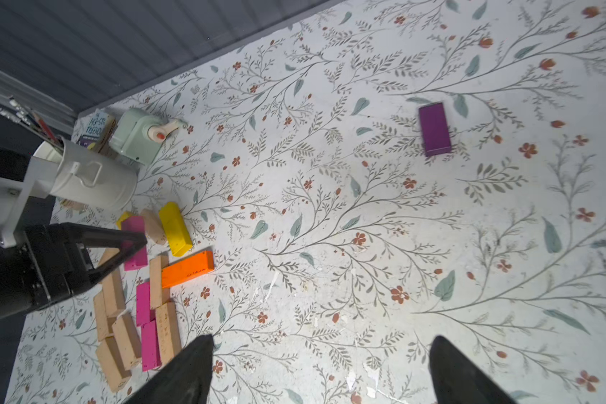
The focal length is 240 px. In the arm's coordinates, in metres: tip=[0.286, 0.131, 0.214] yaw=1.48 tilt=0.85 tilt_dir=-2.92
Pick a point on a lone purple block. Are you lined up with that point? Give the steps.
Lone purple block: at (434, 129)
Going straight down, the gripper lands at: (383, 317)
Gap right in the picture ~ 0.080 m
Gap up in the picture ~ 0.203 m
Picture right, in the arm's axes = (cos(yaw), sin(yaw)) = (cos(1.48), sin(1.48)) = (0.091, 0.996)
Picture up, in the arm's axes = (-sin(yaw), cos(yaw)) = (-0.996, 0.091)
Move = gap right * picture right + gap up * picture up = 0.080 * (0.091, 0.996) + 0.203 * (-0.996, 0.091) = (-0.195, 0.098) m
Goal = tip + move = (0.286, 0.131) + (-0.195, 0.098) = (0.091, 0.229) m
Length of the move = sqrt((-0.195)**2 + 0.098**2) = 0.218 m
Lined up (within 0.02 m)? 0.218 >= 0.02, so no
